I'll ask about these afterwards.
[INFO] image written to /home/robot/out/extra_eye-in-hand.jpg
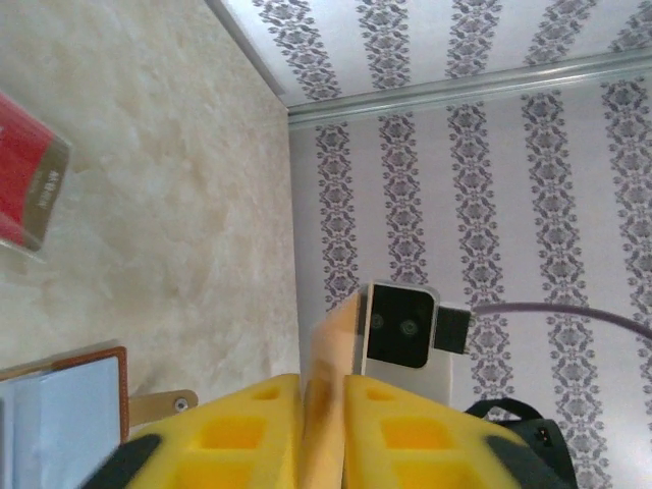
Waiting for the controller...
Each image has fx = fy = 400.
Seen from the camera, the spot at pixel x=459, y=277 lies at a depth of 74.4cm.
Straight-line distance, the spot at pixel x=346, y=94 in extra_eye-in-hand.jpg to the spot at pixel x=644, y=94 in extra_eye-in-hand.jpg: 52.8cm.
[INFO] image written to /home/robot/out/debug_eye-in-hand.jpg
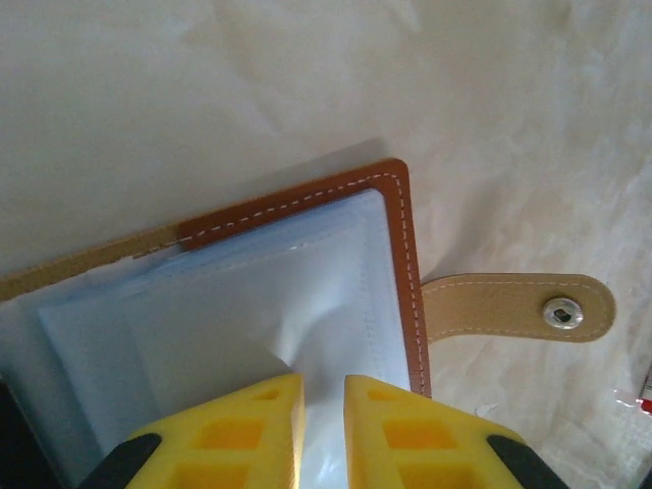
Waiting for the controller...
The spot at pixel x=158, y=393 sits 7.5cm from the camera.
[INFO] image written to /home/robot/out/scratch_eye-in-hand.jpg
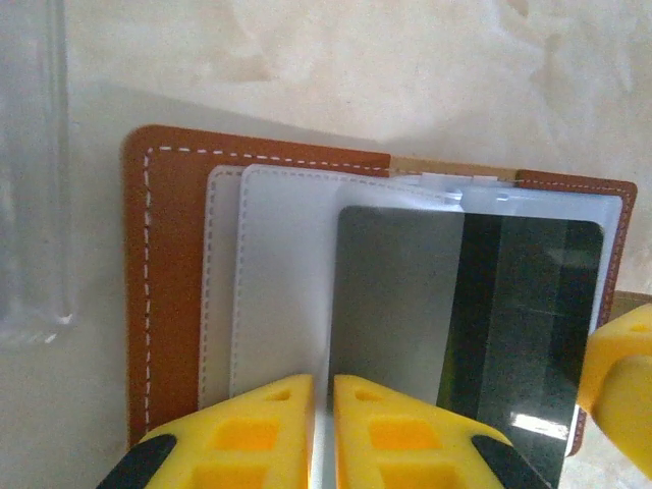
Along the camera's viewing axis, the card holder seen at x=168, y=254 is 7.0cm out.
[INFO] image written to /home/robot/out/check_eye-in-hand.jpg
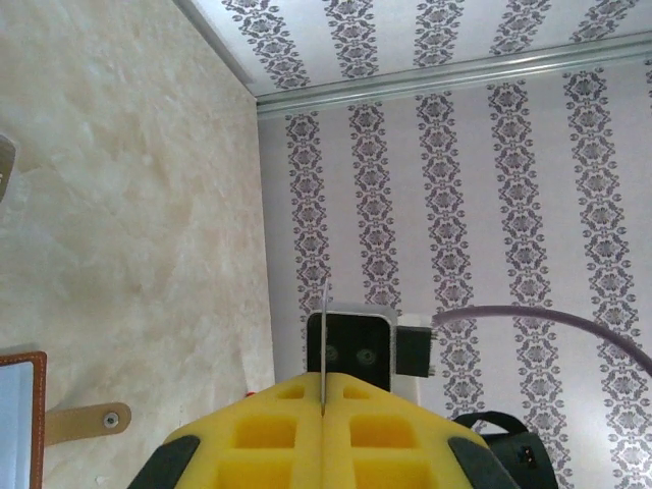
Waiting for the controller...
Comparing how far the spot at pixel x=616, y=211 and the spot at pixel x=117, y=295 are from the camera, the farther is the spot at pixel x=616, y=211.
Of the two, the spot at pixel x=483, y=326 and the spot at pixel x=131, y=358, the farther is the spot at pixel x=483, y=326.
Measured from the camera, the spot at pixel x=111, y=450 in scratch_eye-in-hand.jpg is 7.8cm away.
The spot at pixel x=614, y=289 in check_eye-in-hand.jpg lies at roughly 69.6cm from the camera.
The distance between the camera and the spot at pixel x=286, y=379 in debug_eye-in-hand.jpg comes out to 8.6cm.
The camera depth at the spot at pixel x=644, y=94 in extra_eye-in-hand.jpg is 69.9cm.
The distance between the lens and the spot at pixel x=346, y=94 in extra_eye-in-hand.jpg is 79.6cm.
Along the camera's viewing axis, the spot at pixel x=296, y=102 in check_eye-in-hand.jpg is 81.3cm out.
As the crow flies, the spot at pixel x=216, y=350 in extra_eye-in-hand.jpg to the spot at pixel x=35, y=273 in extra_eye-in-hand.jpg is 23.1cm.
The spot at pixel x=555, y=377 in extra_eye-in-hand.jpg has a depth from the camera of 68.8cm.
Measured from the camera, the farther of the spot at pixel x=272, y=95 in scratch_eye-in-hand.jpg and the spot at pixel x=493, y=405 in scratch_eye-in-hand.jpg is the spot at pixel x=493, y=405 in scratch_eye-in-hand.jpg.
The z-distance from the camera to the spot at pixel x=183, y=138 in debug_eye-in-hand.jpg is 7.5cm.
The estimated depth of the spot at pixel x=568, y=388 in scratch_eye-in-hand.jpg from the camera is 10.3cm.
